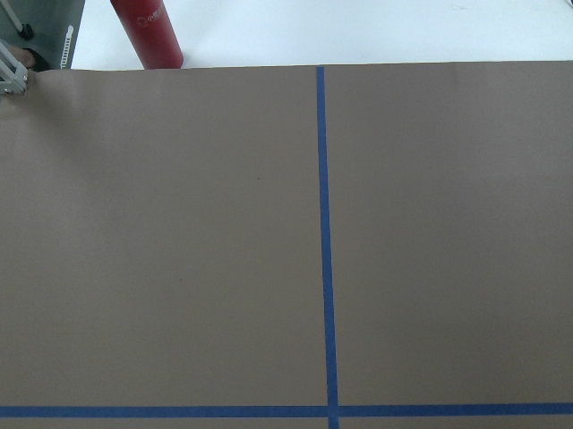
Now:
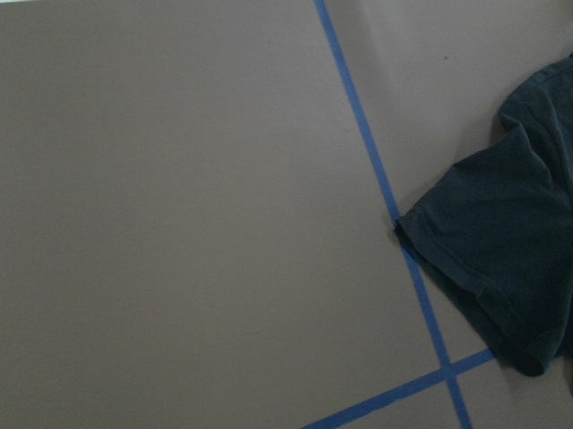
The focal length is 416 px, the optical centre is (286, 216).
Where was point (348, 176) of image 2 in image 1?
out of view
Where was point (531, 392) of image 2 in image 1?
out of view
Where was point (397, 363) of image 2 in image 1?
out of view
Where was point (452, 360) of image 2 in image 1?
out of view
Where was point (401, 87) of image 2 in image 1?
out of view
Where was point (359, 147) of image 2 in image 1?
out of view
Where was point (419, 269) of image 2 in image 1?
out of view
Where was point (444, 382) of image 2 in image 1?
out of view
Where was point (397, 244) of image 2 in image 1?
out of view
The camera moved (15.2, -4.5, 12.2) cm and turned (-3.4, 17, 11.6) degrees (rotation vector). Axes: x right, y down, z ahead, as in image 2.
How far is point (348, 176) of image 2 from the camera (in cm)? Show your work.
In image 1: out of view, so can't triangulate
Depth: about 37.8 cm
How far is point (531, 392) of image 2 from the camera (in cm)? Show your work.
In image 1: out of view, so can't triangulate
Depth: about 35.5 cm
